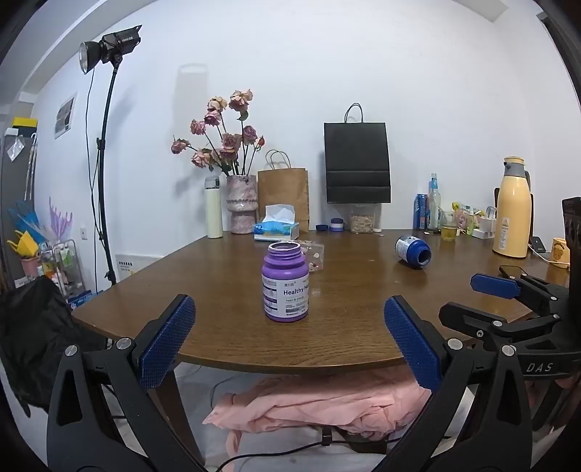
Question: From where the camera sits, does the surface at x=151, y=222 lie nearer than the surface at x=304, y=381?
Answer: no

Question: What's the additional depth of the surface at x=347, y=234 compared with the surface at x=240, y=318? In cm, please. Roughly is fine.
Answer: 57

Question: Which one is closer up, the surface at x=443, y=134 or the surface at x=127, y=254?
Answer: surface at x=443, y=134

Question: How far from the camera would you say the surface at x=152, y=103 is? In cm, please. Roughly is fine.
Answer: 92

